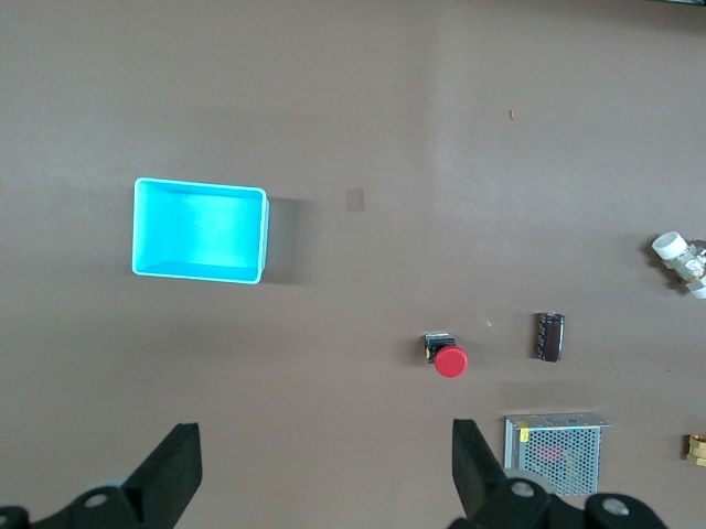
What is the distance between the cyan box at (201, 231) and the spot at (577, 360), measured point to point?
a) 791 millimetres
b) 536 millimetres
b
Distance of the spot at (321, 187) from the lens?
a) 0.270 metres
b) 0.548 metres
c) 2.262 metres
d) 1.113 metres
b
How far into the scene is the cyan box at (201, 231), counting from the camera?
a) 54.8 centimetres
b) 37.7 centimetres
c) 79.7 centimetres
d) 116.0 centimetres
a
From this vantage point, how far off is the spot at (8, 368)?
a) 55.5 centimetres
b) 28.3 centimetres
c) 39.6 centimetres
a
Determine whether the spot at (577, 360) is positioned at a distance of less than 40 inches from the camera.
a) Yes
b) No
a
